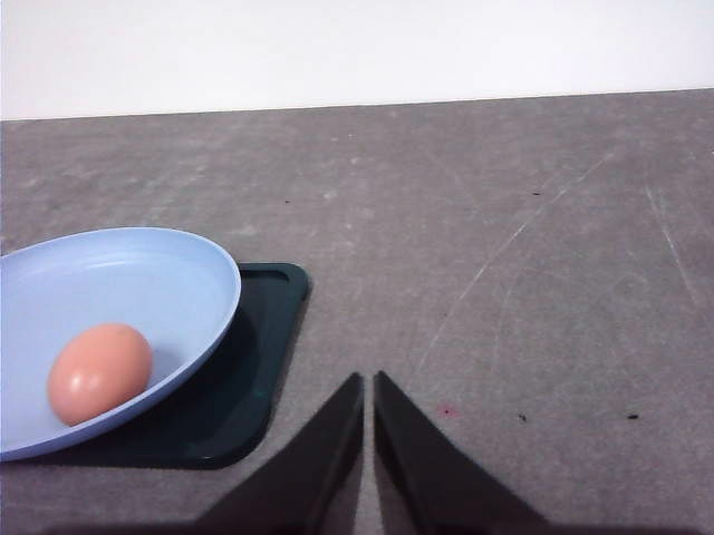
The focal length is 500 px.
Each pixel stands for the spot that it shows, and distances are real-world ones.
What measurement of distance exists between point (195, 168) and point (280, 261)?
22.7 cm

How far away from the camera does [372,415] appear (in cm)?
25.3

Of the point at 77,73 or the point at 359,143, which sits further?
the point at 77,73

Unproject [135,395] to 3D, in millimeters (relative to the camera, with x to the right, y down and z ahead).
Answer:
(-113, 63, 247)

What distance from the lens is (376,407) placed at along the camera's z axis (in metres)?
0.10

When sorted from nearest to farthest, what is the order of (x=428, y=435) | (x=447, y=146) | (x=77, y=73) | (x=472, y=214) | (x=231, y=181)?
(x=428, y=435) → (x=472, y=214) → (x=231, y=181) → (x=447, y=146) → (x=77, y=73)

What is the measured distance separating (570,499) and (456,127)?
47.3 cm

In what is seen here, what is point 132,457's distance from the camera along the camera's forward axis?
24.4cm

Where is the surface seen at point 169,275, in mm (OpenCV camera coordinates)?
(-140, 7, 358)

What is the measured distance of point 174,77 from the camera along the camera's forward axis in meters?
0.70

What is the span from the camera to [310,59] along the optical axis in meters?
0.67

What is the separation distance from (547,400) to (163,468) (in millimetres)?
195

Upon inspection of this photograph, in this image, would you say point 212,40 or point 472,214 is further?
point 212,40

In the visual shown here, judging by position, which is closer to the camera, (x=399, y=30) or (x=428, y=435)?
(x=428, y=435)

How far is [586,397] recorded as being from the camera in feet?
0.86

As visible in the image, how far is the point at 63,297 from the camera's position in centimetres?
34.7

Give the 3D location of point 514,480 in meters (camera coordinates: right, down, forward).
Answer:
(0.066, 0.096, 0.227)

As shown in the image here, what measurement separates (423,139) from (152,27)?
39.2 cm

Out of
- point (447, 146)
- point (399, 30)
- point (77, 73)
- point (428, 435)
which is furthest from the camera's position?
point (77, 73)

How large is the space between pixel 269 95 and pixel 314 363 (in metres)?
0.51

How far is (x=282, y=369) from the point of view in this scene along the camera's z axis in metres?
0.29

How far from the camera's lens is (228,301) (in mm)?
311

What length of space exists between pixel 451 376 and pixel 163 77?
620mm
